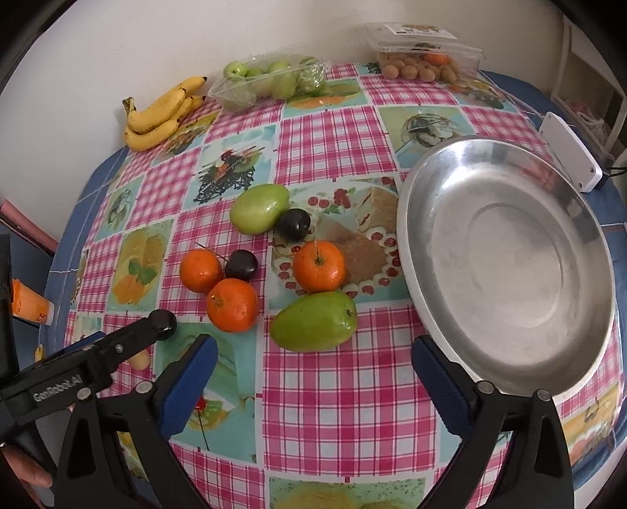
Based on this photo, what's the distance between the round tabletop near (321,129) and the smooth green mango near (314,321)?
0.228 m
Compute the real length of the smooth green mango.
0.056 m
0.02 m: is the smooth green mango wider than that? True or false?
True
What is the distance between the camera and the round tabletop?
0.253 m
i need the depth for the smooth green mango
0.140 m
